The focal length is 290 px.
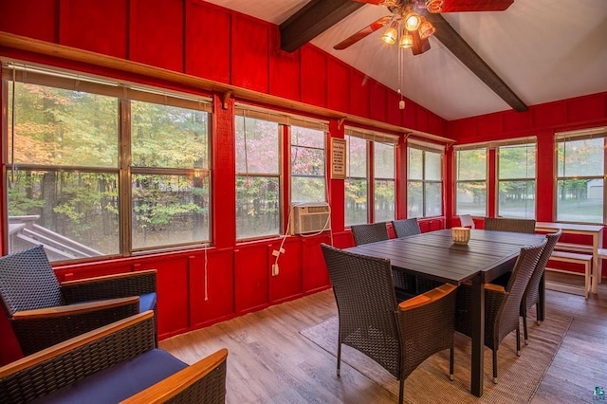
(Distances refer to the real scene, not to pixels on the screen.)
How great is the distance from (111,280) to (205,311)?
3.29 ft

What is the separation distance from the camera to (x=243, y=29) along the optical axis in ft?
9.87

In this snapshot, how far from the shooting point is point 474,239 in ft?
9.59

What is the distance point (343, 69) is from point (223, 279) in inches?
124

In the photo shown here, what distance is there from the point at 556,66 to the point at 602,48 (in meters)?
0.47

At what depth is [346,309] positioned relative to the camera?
191 cm

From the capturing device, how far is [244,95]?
9.78 feet

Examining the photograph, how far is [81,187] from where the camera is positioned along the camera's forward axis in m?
2.29

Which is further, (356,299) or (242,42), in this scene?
(242,42)

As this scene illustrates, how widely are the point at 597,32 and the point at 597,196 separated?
8.29 ft

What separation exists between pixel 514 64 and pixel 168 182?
4.39 meters

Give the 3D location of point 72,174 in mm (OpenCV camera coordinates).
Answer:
(-1804, -211, 2248)

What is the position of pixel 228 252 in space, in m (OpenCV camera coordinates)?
(-0.78, 0.52, 2.97)

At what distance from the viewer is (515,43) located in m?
3.30

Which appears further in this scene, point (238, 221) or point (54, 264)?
point (238, 221)

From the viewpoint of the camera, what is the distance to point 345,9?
264 cm

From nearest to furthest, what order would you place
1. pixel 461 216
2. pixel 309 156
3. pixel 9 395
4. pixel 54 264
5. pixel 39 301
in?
pixel 9 395 → pixel 39 301 → pixel 54 264 → pixel 309 156 → pixel 461 216

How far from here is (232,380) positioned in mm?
2014

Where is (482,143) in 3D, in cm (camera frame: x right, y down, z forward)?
(337, -110, 543)

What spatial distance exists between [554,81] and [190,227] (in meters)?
5.11

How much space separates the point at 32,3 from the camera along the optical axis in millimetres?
2014

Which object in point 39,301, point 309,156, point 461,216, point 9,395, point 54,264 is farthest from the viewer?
point 461,216

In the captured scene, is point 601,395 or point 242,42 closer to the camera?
point 601,395
